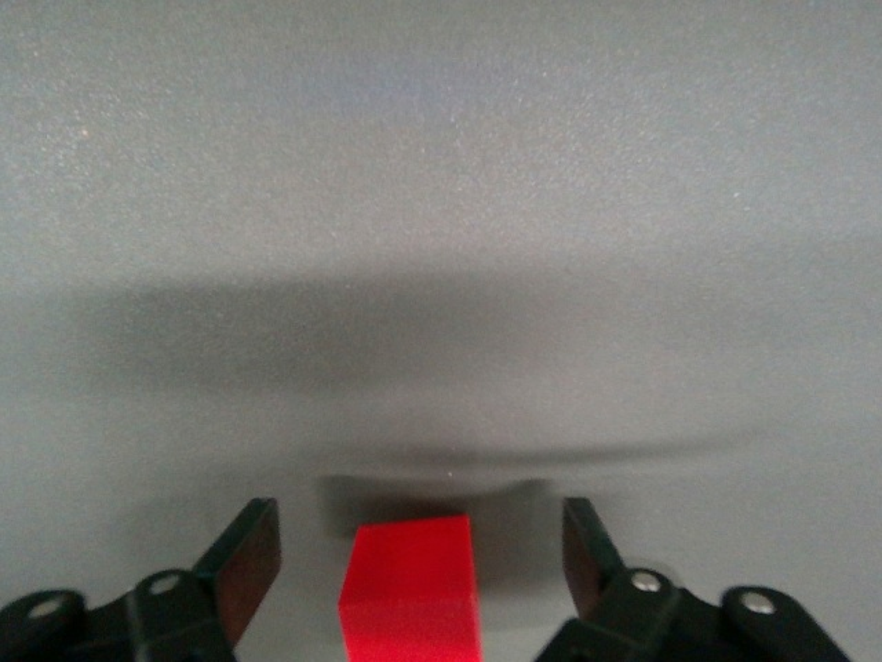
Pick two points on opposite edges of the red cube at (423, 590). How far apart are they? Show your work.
Actual size: about 3.4 cm
Endpoints: (339, 597), (475, 587)
Apparent size = sqrt((475 - 339)^2 + (597 - 587)^2) = 136 px
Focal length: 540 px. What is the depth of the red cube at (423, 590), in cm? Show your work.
Depth = focal length * actual size / apparent size = 540 * 3.4 / 136 = 13.5 cm
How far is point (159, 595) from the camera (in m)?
0.104
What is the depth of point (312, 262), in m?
0.150
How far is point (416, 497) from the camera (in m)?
0.165
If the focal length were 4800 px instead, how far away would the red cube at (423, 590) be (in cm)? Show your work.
Depth = focal length * actual size / apparent size = 4800 * 3.4 / 136 = 120.0 cm
